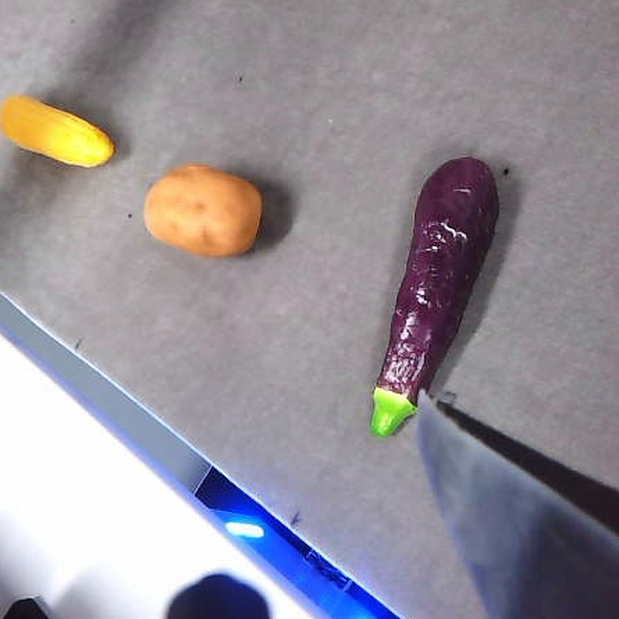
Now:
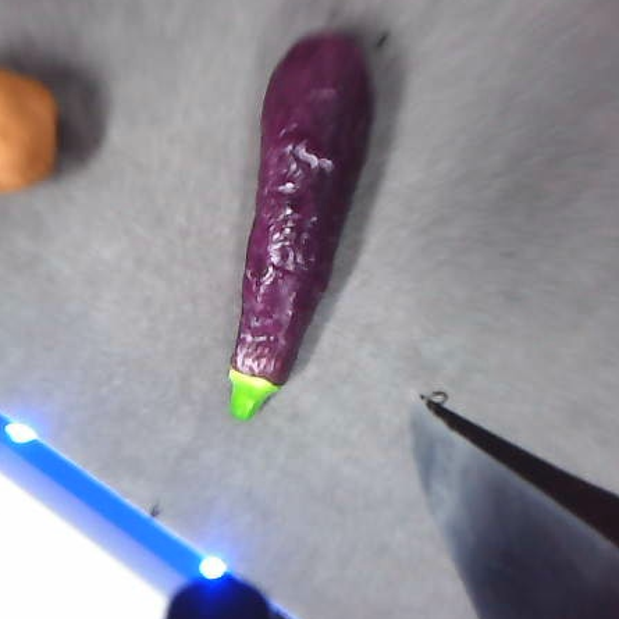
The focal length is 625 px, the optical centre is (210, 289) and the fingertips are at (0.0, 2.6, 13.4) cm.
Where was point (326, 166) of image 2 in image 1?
[461, 238]
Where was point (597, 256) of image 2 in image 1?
out of view
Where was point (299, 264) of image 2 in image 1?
[437, 306]
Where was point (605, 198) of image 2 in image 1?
out of view
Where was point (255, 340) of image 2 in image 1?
[398, 364]
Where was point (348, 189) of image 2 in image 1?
[477, 262]
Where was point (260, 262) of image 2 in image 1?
[408, 302]
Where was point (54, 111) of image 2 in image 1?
[261, 207]
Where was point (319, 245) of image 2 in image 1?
[453, 294]
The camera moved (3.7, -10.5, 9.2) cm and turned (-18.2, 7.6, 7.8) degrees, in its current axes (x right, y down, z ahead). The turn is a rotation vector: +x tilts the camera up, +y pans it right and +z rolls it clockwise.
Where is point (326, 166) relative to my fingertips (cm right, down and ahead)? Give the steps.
Same point in image 1: (461, 238)
Lens distortion: small
Corrected for the turn = (461, 238) rotated by (18.2, -7.6, -7.8) degrees = (363, 2)
Disparity in y = 2 − 166 = -164 px
Pixels from centre = 2 − 289 = -287 px
Depth = (focal length × move down − pixels from centre × move ahead) ÷ disparity = (625 × (-10.5) − (-287) × 9.2) ÷ (-164) = (-6562.5 − (-2640.4)) ÷ (-164) = -3922.1 ÷ (-164) = 23.9 cm
Right of the camera = (x − centre x) × depth ÷ focal length = (326 − 210) × 23.9 ÷ 625 = 4.4 cm
Down from the camera = (y − centre y) × depth ÷ focal length = (166 − 289) × 23.9 ÷ 625 = -4.7 cm
Offset = (right, down, depth) − fingertips = (4.4, -4.7, 23.9) − (0.0, 2.6, 13.4) = (4.4, -7.3, 10.5) cm
Between the fingers? no
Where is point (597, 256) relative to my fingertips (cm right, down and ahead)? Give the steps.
Same point in image 1: out of view, so can't triangulate
Depth by eye ≈ 24.5 cm
Right of the camera = (x − centre x) × depth ÷ focal length = (597 − 210) × 24.5 ÷ 625 = 15.2 cm
Down from the camera = (y − centre y) × depth ÷ focal length = (256 − 289) × 24.5 ÷ 625 = -1.3 cm
Offset = (right, down, depth) − fingertips = (15.2, -1.3, 24.5) − (0.0, 2.6, 13.4) = (15.2, -3.9, 11.1) cm
Between the fingers? no
